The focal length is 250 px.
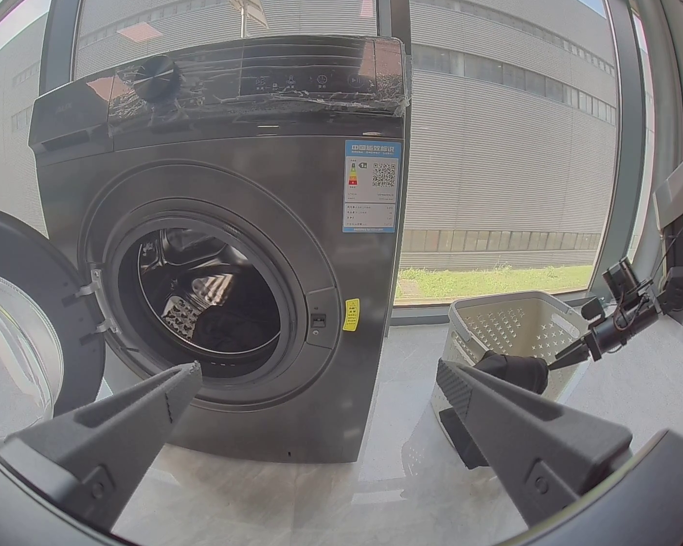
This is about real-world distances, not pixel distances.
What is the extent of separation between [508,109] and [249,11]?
3.474 feet

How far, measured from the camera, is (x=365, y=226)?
0.307m

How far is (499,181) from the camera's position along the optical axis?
35.60 inches

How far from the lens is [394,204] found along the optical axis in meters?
0.299

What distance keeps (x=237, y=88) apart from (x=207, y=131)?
60mm

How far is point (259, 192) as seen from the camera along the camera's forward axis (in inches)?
11.00

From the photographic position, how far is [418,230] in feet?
3.168

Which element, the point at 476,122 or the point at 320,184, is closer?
the point at 320,184

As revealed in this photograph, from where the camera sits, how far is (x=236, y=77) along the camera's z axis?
0.212 meters

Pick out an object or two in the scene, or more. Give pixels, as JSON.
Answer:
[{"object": "open drum", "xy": [202, 303]}]

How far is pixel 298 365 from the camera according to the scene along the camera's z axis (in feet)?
1.327

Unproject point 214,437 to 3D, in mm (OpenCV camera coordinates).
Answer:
(-280, 392, 493)

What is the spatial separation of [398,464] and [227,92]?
83.2cm

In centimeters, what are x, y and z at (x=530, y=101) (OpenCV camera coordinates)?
(81.0, -66.7, 76.3)

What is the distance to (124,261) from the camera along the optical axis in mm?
316

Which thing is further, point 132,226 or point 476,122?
point 476,122

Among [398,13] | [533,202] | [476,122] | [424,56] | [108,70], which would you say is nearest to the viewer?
[108,70]

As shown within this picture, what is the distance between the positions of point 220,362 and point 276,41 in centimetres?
54.0
